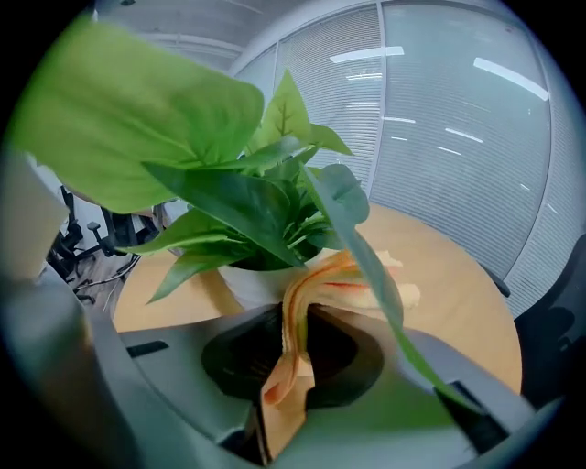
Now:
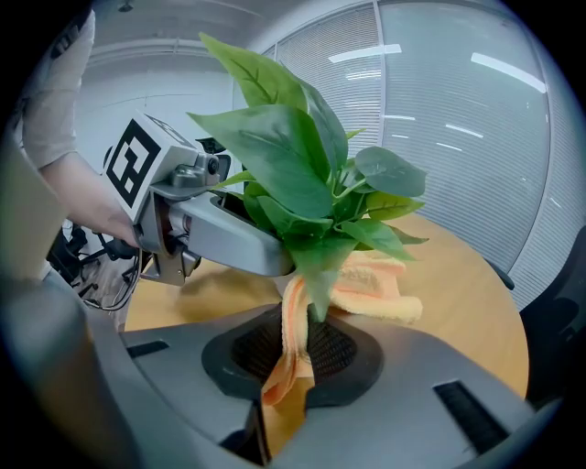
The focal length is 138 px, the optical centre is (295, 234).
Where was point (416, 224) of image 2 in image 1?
[412, 227]
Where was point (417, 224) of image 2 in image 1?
[414, 227]
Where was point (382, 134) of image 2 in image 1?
[380, 135]
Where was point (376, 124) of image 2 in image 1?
[375, 125]
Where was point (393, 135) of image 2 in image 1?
[392, 137]
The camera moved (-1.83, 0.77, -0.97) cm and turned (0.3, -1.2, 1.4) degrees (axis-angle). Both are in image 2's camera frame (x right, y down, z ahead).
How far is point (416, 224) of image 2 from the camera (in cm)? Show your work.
In image 1: (412, 227)
Lens distortion: too large to triangulate
Estimated depth: about 44.2 cm
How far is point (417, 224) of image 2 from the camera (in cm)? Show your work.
In image 1: (414, 227)
Lens distortion: too large to triangulate
Estimated depth: about 44.7 cm
